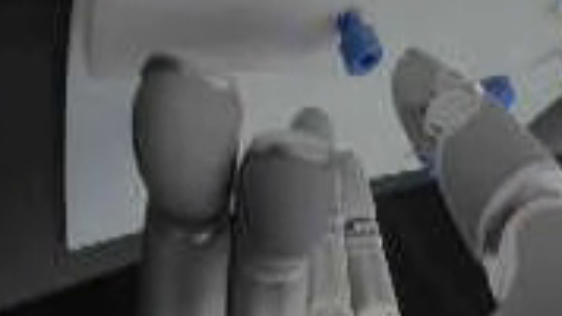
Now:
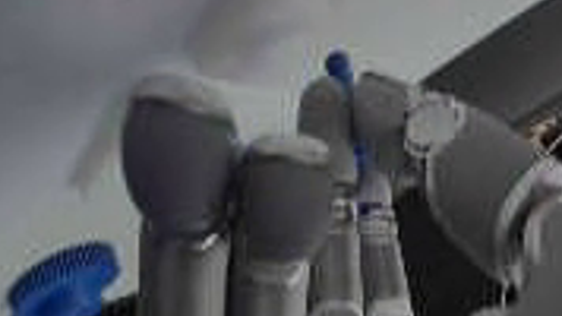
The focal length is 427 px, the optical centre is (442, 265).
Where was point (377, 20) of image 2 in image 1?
out of view
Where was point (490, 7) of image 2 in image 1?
out of view
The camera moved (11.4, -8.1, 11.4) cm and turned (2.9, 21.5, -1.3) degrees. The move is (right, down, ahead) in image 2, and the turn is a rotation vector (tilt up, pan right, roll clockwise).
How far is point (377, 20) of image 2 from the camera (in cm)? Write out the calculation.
Same point in image 1: out of view, so can't triangulate
Estimated depth ≈ 15.4 cm
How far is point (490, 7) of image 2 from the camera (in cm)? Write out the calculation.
Same point in image 1: out of view, so can't triangulate
Estimated depth ≈ 19.8 cm
